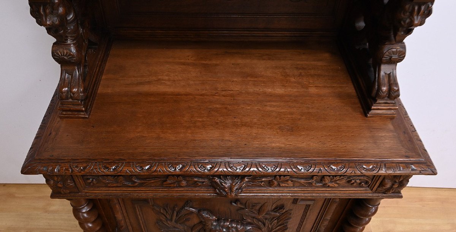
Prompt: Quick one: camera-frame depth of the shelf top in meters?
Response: 1.57 m

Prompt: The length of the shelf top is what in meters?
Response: 1.04 m

